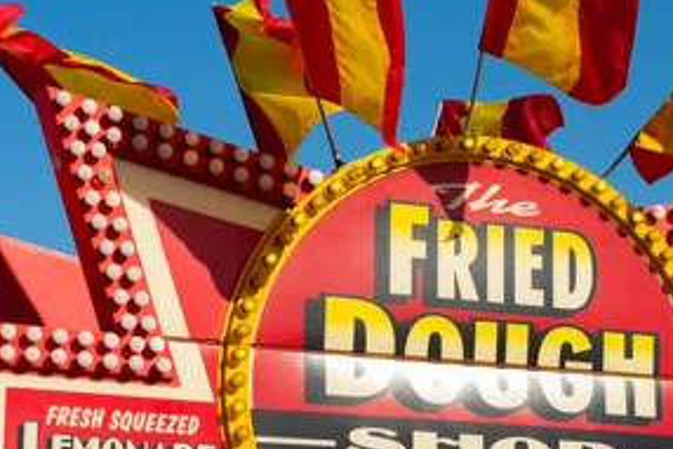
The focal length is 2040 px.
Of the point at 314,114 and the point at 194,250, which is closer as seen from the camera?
the point at 194,250

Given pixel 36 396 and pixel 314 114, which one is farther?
pixel 314 114

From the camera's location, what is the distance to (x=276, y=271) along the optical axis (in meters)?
15.8

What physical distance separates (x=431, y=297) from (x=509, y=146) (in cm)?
142

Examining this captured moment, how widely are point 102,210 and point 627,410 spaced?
4521 mm

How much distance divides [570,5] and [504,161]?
4.53ft

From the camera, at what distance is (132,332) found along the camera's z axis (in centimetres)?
1529

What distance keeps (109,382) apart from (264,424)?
1229mm

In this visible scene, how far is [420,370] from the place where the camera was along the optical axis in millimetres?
15973

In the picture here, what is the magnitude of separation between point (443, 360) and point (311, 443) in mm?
1301

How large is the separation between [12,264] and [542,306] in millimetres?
4758

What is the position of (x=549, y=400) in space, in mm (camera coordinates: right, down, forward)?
(1698, 1407, 16232)

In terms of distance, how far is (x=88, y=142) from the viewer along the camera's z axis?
50.5ft

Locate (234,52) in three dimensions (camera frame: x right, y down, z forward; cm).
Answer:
(-104, -175, 2098)

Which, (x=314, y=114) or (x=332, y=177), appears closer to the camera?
(x=332, y=177)

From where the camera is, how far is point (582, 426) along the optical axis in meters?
16.3

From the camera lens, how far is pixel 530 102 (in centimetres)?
1872

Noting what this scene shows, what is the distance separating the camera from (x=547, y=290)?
54.0ft

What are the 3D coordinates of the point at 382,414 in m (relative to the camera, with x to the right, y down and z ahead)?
(0.35, 1.47, 15.77)

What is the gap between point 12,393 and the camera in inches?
581

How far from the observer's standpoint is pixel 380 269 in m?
16.0
